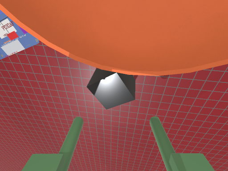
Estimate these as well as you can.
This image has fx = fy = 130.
- Estimate the true distance between pixel (113, 9) and the cube at (112, 88). Answer in inches. Digits only.
= 2.4
- How far away does the cube at (112, 88) sit from the point where this was shot? Answer in inches. Digits only.
= 4.5
- Distance from pixel (207, 125) to pixel (13, 137)? Answer in inches. Digits only.
= 14.7
- What is the range offset of pixel (207, 125) behind pixel (14, 24)? Answer in inches. Digits only.
= 1.8
- Between pixel (13, 137) and pixel (85, 83), what's closest to the camera?
= pixel (85, 83)
- i need the depth for pixel (217, 94)
Answer in inches. Digits only.
= 5.6
- Pixel (113, 9) and pixel (132, 116): which of them is farther from the lens?
= pixel (132, 116)
